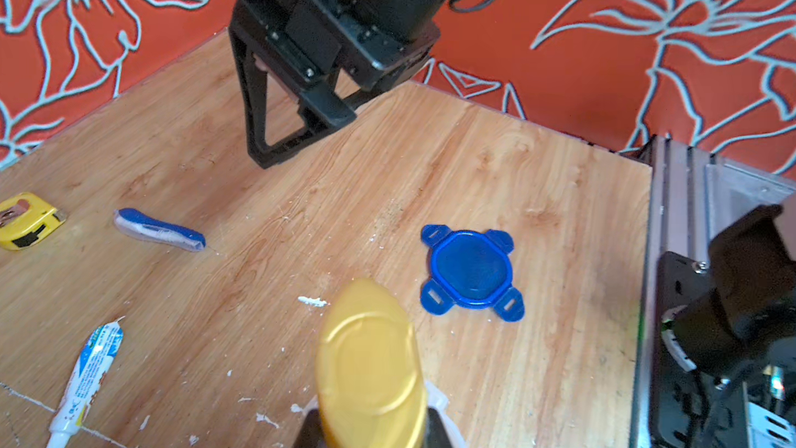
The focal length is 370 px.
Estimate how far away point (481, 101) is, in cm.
64.9
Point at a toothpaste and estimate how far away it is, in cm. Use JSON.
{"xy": [105, 340], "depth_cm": 31.6}
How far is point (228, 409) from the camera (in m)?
0.304
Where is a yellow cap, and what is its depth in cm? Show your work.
Position in the image: (369, 372)
Edge pixels: (318, 401), (424, 386)
Size in the image = √((424 − 318)² + (401 − 386)²) = 107 px
Real size ≈ 2.3 cm
Depth = focal length × real size / size in the image = 370 × 2.3 / 107 = 8.0 cm
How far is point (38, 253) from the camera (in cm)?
38.0
